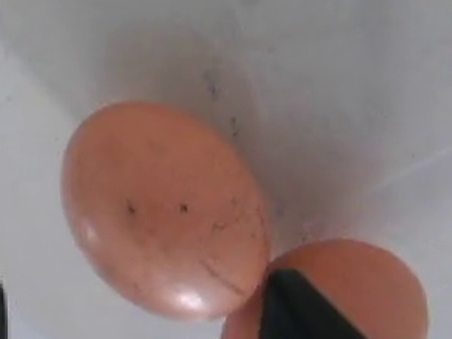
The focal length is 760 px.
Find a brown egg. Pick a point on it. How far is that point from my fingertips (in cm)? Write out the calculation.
Where the fingertips would meet: at (136, 326), depth ≈ 12.0 cm
Brown egg: at (164, 206), depth ≈ 15.5 cm
Ahead = object depth − fingertip depth = 15.5 − 12.0 = 3.5 cm
Right of the fingertips ≈ 0.6 cm
Down from the fingertips ≈ -1.5 cm
Straight-line distance = √(ahead² + right² + down²) = √(3.5² + 0.6² + (-1.5)²) = 3.9 cm
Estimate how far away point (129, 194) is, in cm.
15.6
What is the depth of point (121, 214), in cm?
15.7
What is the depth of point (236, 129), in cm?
20.0
